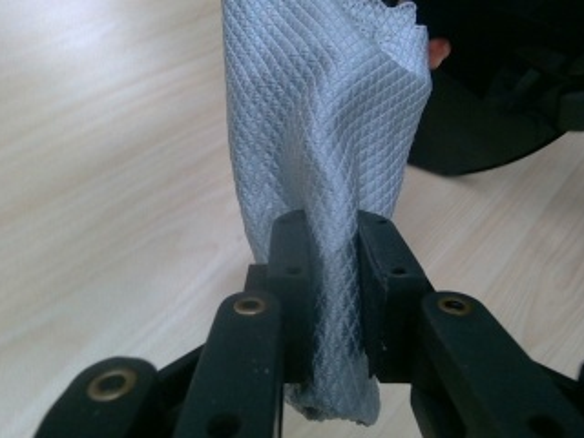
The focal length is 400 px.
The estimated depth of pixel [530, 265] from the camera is 264 mm.
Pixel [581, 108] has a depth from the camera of 220 mm.
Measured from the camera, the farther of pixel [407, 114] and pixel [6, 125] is pixel [6, 125].
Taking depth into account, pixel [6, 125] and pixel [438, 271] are 283 mm apart.
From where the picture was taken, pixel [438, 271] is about 249 mm away.
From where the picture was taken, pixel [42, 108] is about 252 mm away.
